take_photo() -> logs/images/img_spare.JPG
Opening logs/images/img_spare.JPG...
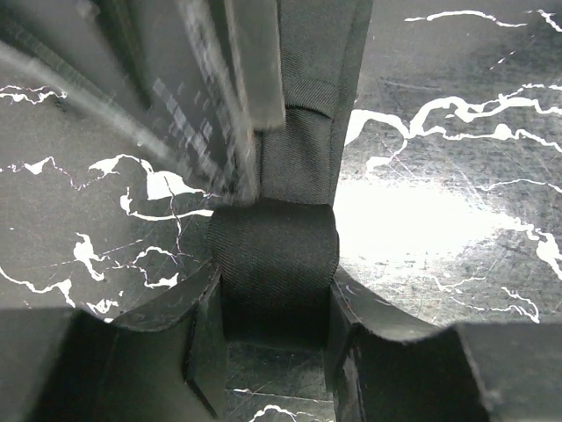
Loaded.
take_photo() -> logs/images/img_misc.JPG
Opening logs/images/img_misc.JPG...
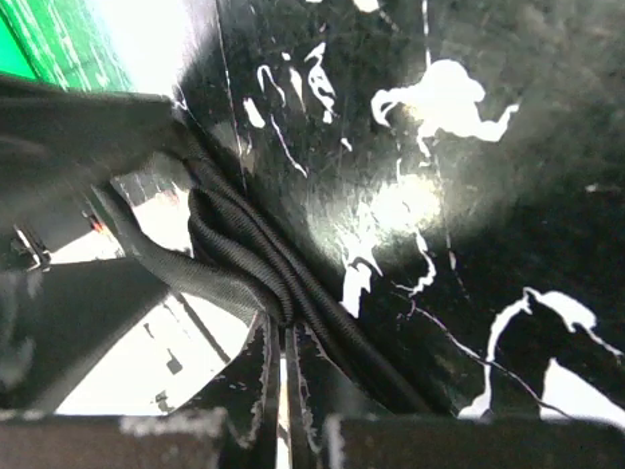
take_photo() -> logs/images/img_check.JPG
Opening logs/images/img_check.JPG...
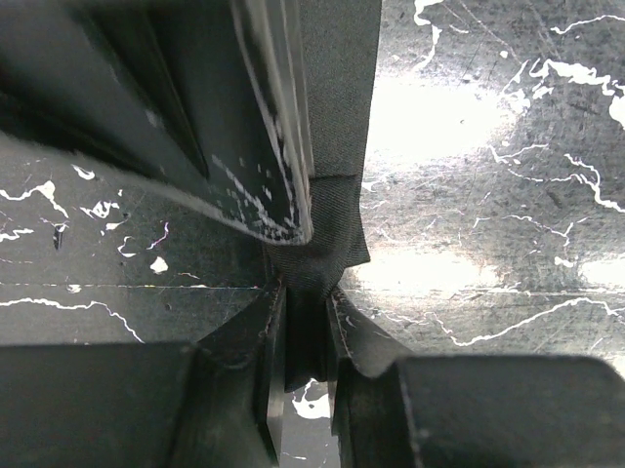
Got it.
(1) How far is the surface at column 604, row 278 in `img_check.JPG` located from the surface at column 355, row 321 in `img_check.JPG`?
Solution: 13 cm
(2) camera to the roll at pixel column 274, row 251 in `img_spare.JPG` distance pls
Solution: 11 cm
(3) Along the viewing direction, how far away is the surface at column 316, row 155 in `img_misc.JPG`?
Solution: 10 cm
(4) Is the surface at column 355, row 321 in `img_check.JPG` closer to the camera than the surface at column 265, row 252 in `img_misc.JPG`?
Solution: Yep
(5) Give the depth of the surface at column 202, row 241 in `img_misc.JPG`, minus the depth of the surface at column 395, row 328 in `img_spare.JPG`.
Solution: 8 cm
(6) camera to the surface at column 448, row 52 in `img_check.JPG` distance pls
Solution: 14 cm
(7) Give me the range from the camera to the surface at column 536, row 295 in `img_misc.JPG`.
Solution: 7 cm
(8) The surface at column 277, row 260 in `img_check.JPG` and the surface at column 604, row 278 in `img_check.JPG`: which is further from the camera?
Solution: The surface at column 604, row 278 in `img_check.JPG`
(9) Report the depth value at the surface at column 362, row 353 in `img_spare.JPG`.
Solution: 7 cm
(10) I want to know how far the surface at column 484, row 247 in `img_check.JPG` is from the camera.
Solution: 15 cm
